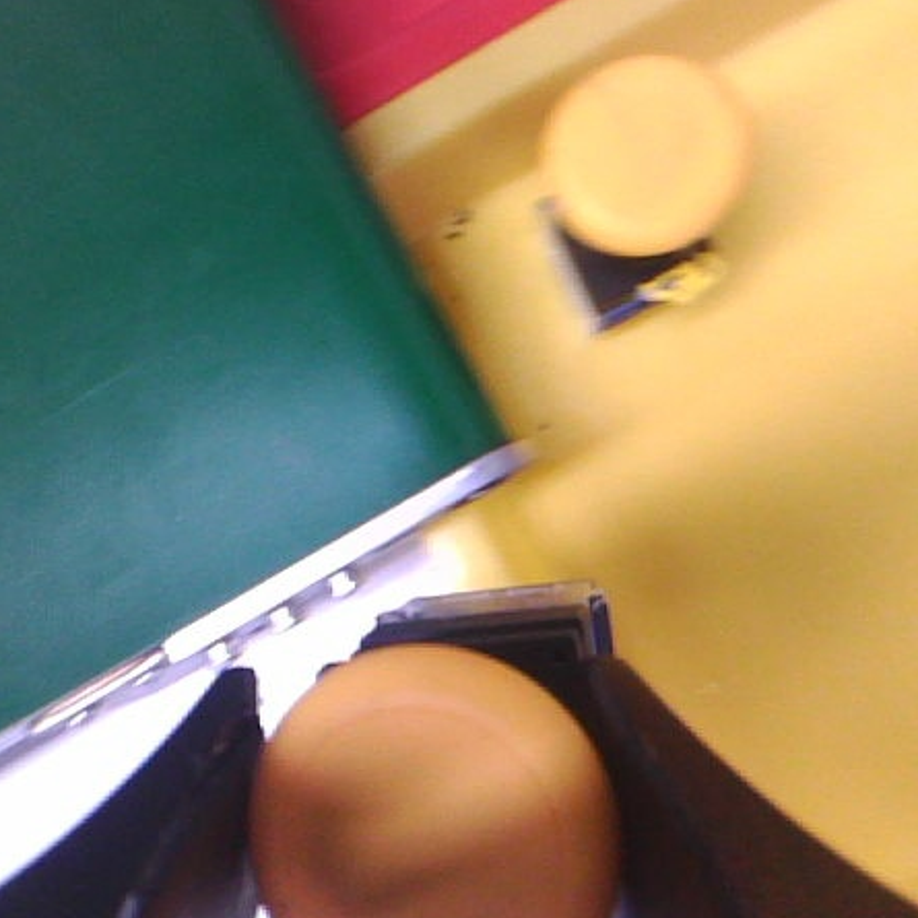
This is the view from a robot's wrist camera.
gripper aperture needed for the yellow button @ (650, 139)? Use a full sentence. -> A gripper closing on the yellow button @ (650, 139) needs an opening of about 3.9cm.
